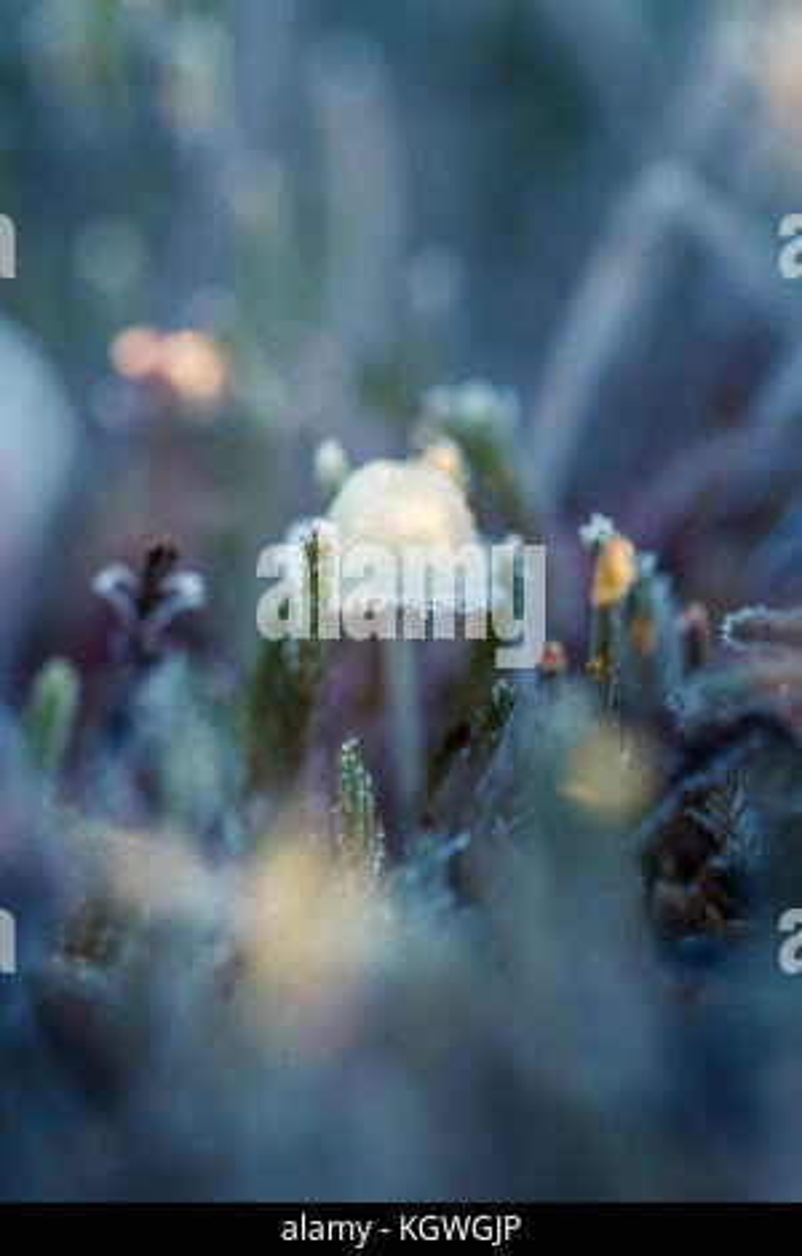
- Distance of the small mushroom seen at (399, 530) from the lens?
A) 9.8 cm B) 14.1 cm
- B) 14.1 cm
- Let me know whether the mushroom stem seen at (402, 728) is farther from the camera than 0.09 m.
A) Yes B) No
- A) Yes
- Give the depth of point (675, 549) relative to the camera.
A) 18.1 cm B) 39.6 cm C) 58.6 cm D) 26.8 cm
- A) 18.1 cm
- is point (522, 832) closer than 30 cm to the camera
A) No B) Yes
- B) Yes
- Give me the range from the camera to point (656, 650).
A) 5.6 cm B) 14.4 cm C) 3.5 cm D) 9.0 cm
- B) 14.4 cm
